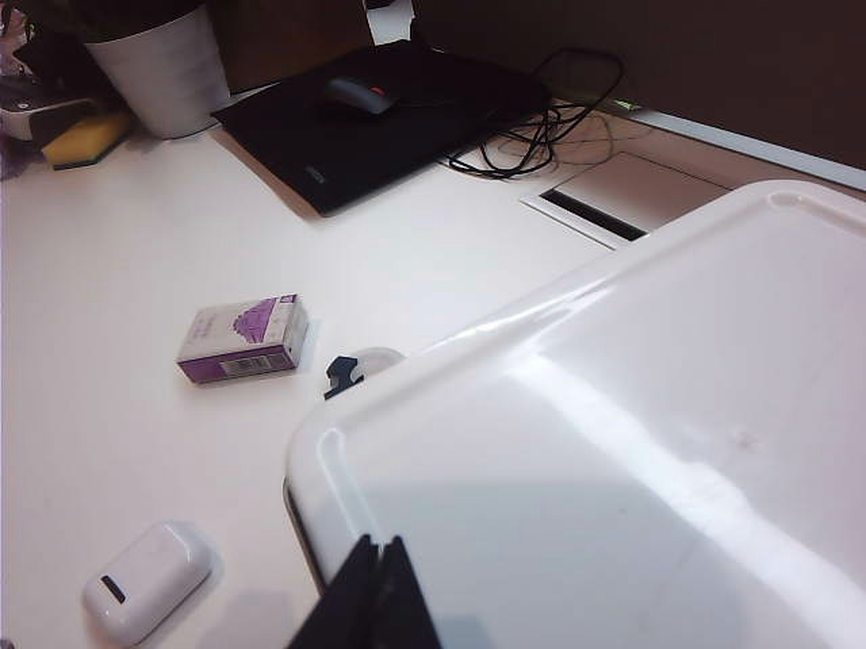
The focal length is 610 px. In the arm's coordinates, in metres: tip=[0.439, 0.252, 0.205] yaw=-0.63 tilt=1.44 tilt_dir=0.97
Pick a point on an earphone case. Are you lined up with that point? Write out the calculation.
Earphone case: at (148, 582)
Spot straight below the gripper: below the image
Offset right in the image ~ -0.160 m
Offset up in the image ~ 0.094 m
Image right, in the arm's axes = (cos(yaw), sin(yaw)) = (cos(-0.63), sin(-0.63)) = (0.808, -0.589)
Image up, in the arm's axes = (-sin(yaw), cos(yaw)) = (0.589, 0.808)
Move = offset right * image right + offset up * image up = -0.160 * (0.808, -0.589) + 0.094 * (0.589, 0.808) = (-0.074, 0.170) m
New position = tip + move = (0.439, 0.252) + (-0.074, 0.170) = (0.365, 0.422) m
Distance to move = sqrt((-0.074)**2 + 0.170**2) = 0.185 m
Lined up (within 0.02 m)? 0.185 >= 0.02, so no
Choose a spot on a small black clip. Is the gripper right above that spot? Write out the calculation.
Small black clip: at (337, 371)
Spot straight below the gripper: below the image
Offset right in the image ~ -0.088 m
Offset up in the image ~ 0.221 m
Image right, in the arm's axes = (cos(yaw), sin(yaw)) = (cos(-0.63), sin(-0.63)) = (0.808, -0.589)
Image up, in the arm's axes = (-sin(yaw), cos(yaw)) = (0.589, 0.808)
Move = offset right * image right + offset up * image up = -0.088 * (0.808, -0.589) + 0.221 * (0.589, 0.808) = (0.059, 0.230) m
New position = tip + move = (0.439, 0.252) + (0.059, 0.230) = (0.498, 0.482) m
Distance to move = sqrt(0.059**2 + 0.230**2) = 0.237 m
Lined up (within 0.02 m)? 0.237 >= 0.02, so no
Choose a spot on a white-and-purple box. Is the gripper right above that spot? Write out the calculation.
White-and-purple box: at (242, 338)
Spot straight below the gripper: below the image
Offset right in the image ~ -0.157 m
Offset up in the image ~ 0.256 m
Image right, in the arm's axes = (cos(yaw), sin(yaw)) = (cos(-0.63), sin(-0.63)) = (0.808, -0.589)
Image up, in the arm's axes = (-sin(yaw), cos(yaw)) = (0.589, 0.808)
Move = offset right * image right + offset up * image up = -0.157 * (0.808, -0.589) + 0.256 * (0.589, 0.808) = (0.024, 0.299) m
New position = tip + move = (0.439, 0.252) + (0.024, 0.299) = (0.463, 0.551) m
Distance to move = sqrt(0.024**2 + 0.299**2) = 0.300 m
Lined up (within 0.02 m)? 0.300 >= 0.02, so no
